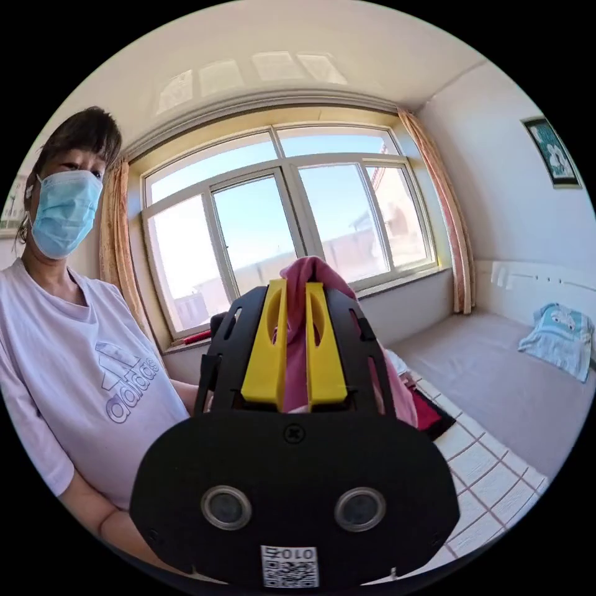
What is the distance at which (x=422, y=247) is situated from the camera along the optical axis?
175.7 centimetres

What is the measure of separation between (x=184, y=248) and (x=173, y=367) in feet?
3.951

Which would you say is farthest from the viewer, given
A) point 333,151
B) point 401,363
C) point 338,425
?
point 333,151

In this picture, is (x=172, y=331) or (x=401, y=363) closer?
(x=401, y=363)

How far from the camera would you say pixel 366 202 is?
1.630 metres

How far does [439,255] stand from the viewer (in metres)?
1.651

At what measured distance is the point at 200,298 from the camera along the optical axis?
1647mm

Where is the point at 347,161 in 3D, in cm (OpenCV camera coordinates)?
(55.8, -153.8, 147.2)

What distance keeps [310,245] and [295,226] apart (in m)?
0.241

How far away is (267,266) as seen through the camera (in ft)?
5.443

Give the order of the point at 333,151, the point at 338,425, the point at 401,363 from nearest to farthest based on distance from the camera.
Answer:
1. the point at 338,425
2. the point at 401,363
3. the point at 333,151

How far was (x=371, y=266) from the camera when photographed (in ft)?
5.677

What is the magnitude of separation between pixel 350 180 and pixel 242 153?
4.031 feet

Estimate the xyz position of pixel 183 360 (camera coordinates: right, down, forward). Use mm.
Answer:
(-1015, 521, 1300)

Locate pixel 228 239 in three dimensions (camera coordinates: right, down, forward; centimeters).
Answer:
(-69.1, -62.9, 159.1)

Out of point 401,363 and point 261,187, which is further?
point 261,187

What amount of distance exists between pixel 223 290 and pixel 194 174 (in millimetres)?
1369

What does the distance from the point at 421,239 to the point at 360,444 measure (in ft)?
7.997

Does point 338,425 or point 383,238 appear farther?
point 383,238

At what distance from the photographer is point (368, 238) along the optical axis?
169.1cm

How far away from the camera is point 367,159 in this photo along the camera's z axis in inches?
58.71

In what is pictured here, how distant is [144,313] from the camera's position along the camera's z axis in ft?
4.239

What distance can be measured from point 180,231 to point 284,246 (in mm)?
1141
